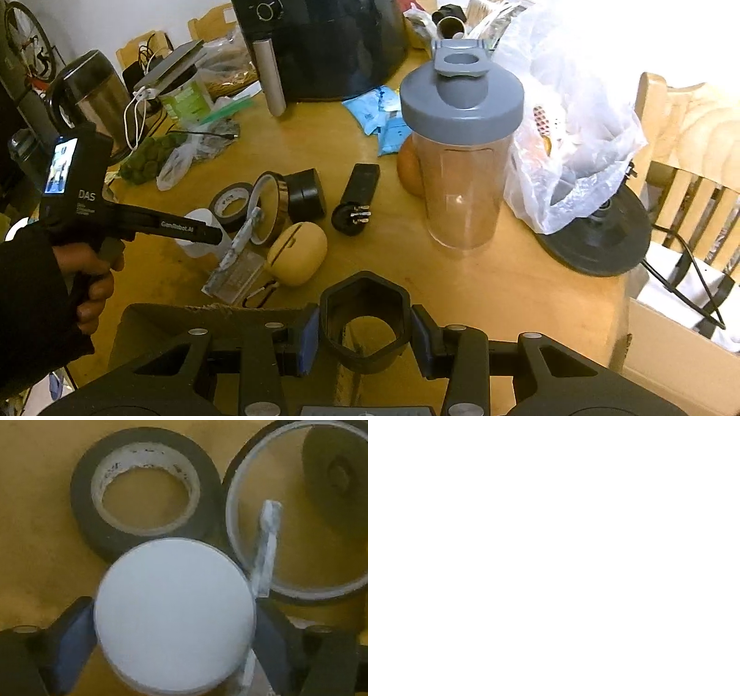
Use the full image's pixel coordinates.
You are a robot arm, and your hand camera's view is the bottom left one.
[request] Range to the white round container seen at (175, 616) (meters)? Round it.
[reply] 0.14 meters
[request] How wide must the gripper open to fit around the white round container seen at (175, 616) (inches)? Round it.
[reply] 2 inches
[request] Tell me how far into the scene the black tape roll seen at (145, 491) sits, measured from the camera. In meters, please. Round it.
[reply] 0.24 meters
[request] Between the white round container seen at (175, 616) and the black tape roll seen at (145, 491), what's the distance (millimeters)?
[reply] 108 millimeters
